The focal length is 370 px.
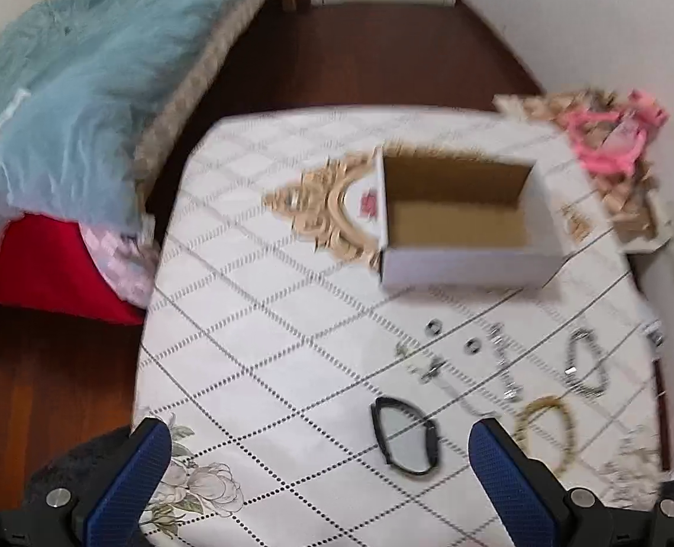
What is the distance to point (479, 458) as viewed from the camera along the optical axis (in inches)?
3.91

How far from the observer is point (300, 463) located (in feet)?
0.927

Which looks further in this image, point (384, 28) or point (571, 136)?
point (384, 28)

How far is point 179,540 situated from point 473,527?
27.0 cm

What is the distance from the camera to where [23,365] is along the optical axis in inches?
31.86

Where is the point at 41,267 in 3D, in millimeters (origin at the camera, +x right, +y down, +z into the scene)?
(-555, -30, 521)

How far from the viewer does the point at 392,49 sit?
1493 mm

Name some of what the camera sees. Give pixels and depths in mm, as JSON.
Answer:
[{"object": "table", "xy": [256, 280], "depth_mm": 378}]

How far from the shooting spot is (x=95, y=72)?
1.382 feet

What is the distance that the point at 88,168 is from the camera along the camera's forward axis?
0.386m

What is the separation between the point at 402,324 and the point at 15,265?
2.406 ft

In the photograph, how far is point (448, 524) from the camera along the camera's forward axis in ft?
0.809

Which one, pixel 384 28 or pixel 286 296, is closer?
pixel 286 296

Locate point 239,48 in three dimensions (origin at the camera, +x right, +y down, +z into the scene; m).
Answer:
(-0.486, -1.209, 1.612)

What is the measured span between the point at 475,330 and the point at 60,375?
42.14 inches

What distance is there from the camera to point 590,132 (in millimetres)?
790

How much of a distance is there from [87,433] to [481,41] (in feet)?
7.766

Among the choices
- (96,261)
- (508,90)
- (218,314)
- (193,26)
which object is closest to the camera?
(218,314)
